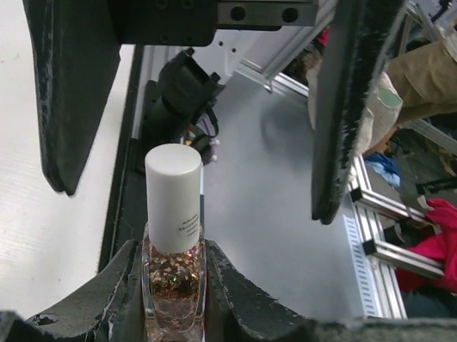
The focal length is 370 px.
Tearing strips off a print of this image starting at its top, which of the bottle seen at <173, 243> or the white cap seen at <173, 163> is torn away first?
The white cap.
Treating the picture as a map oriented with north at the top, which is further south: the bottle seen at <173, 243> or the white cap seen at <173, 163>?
The bottle.
